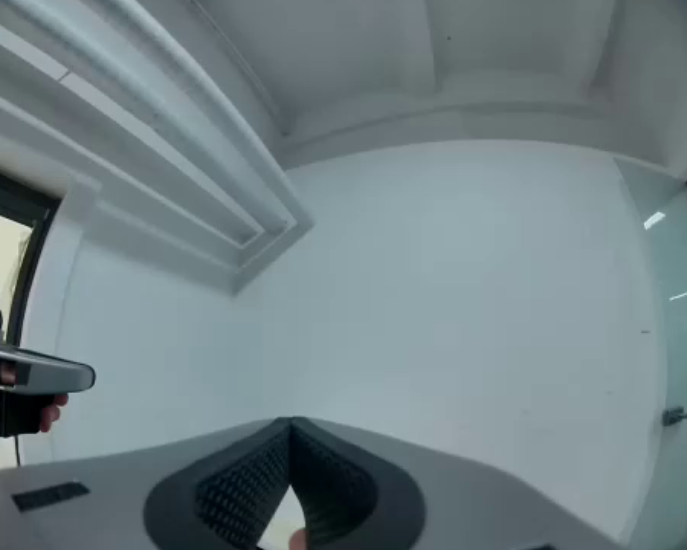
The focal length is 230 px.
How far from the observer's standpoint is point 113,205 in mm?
635

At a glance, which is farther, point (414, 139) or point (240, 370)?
point (414, 139)

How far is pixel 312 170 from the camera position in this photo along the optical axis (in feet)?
4.97

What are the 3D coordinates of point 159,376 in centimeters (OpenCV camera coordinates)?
(-78.7, 44.2, 73.9)

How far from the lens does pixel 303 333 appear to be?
1.16 meters

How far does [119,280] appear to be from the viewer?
25.18 inches

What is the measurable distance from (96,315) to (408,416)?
133.5 cm

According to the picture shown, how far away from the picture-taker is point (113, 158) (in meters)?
0.63

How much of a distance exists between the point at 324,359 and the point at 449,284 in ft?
2.26

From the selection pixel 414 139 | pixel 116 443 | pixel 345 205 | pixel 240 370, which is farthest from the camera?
pixel 414 139

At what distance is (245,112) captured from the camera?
1.48 metres

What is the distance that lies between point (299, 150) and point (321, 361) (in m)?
1.63

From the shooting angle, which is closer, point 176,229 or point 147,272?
point 147,272

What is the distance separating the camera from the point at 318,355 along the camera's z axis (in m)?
1.10

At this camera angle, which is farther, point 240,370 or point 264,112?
point 264,112

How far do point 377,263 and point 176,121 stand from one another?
1.07 meters

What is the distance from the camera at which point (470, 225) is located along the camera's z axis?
3.721ft

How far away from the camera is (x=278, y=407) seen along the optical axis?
104.6cm

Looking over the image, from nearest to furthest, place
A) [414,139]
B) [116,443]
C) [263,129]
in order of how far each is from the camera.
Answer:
[116,443]
[414,139]
[263,129]

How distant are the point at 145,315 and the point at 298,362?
76.6cm

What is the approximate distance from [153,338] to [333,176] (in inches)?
53.82

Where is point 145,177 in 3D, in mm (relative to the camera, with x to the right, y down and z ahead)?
(-882, -487, 791)

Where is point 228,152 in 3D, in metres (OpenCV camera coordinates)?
(-0.529, -0.617, 0.970)
